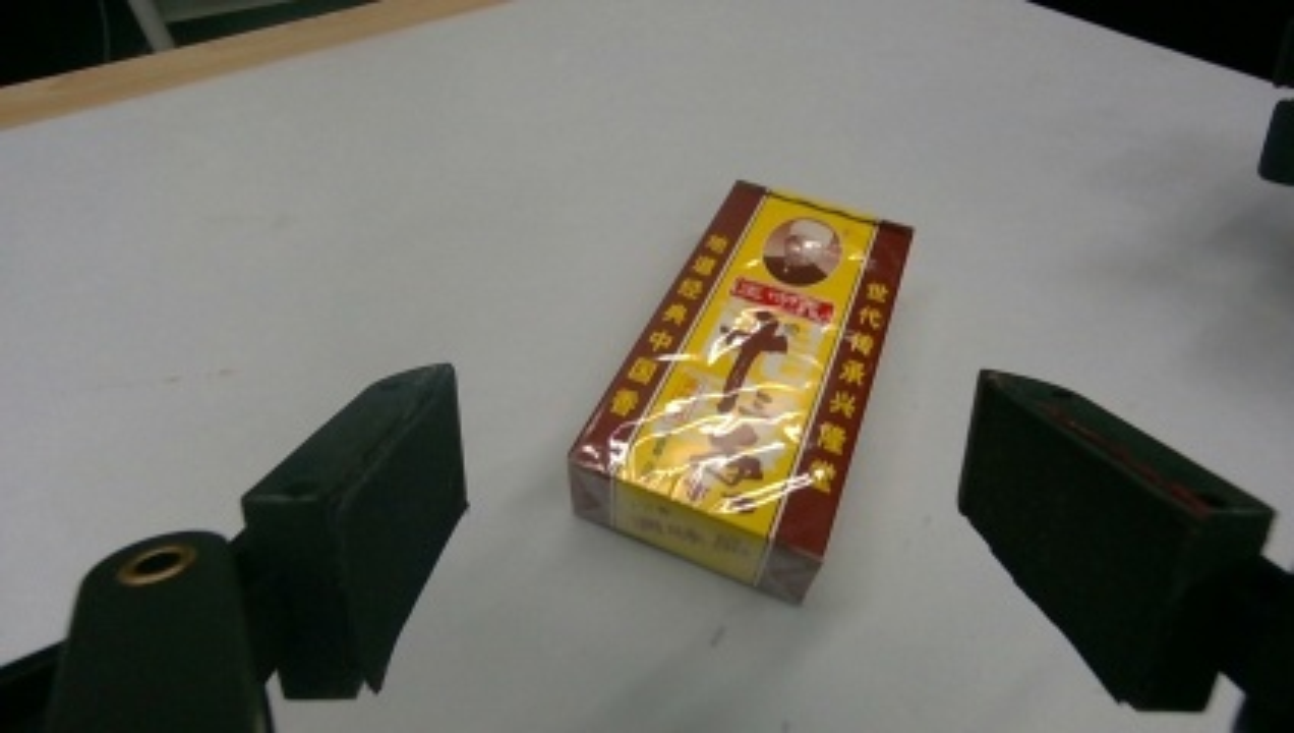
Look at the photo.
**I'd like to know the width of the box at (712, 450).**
5.8 centimeters.

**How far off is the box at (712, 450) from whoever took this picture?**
14.8 centimeters.

